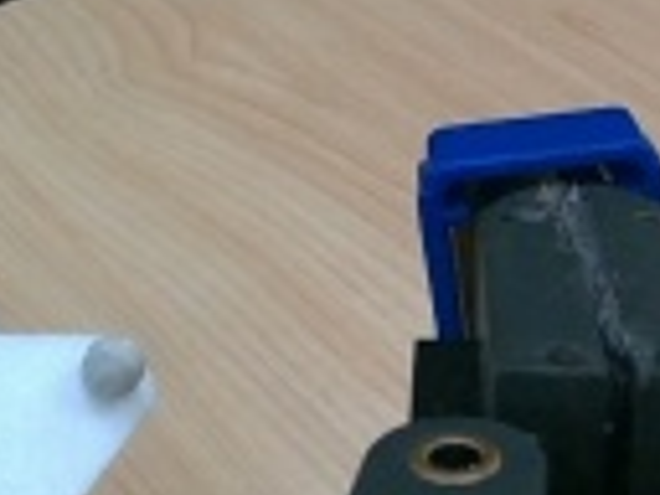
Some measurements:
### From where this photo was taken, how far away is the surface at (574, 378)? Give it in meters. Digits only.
0.078

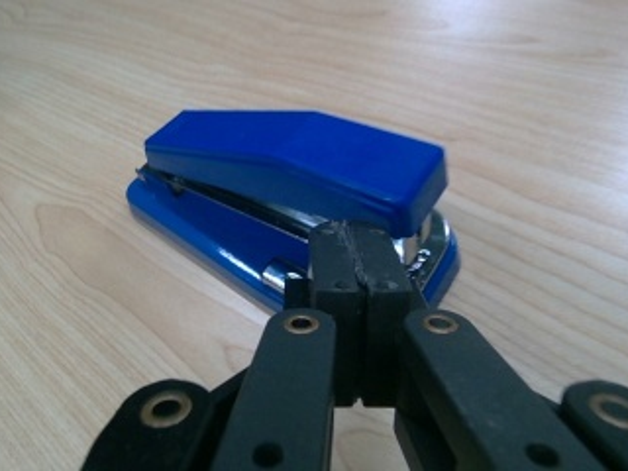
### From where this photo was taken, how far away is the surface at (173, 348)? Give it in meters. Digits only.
0.144

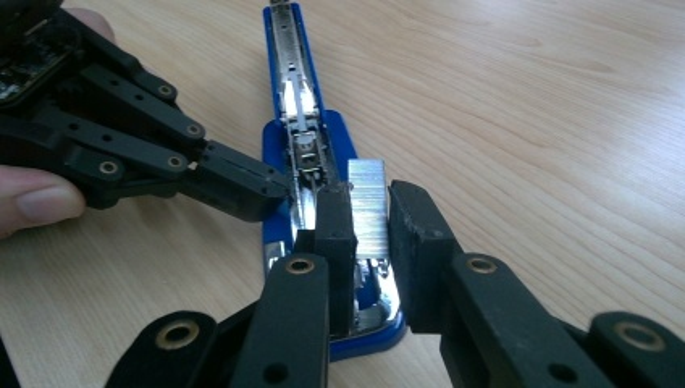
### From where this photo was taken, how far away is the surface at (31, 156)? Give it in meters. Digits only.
0.110

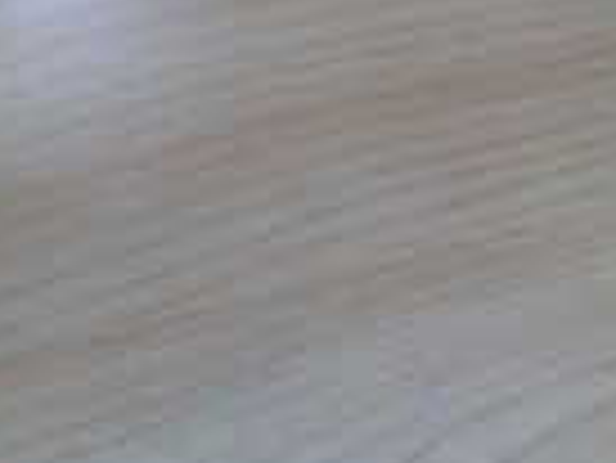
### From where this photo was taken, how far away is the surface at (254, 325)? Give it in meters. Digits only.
0.142

